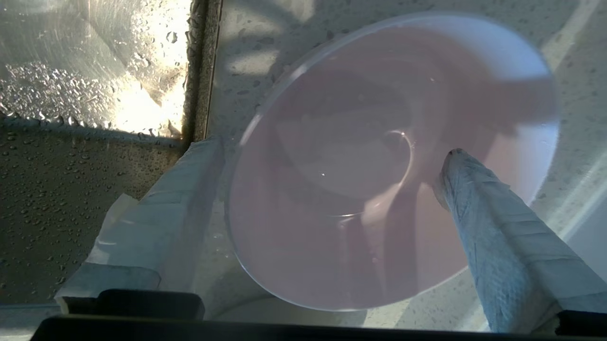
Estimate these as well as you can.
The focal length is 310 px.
The direct distance between the surface at (56, 140) and the surface at (112, 141) works out to 4.7cm.
The camera is separated from the surface at (116, 163) by 29.0cm.
In camera coordinates, the surface at (99, 84) has a depth of 29.1cm.
From the lens, the surface at (112, 141) is about 30.9cm away.
